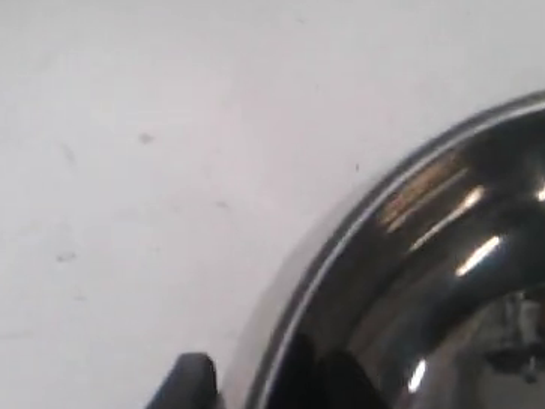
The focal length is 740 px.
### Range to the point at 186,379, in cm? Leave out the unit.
10.4

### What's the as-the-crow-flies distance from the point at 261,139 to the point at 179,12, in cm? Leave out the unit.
3.1

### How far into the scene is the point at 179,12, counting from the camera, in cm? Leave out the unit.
15.1

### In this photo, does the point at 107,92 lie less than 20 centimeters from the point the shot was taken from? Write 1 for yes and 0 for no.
1

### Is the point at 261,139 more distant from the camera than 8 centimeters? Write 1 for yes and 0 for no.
1

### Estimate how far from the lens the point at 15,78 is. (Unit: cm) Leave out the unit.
14.2

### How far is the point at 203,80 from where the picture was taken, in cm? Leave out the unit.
14.9

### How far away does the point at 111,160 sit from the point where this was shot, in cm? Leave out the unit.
14.3

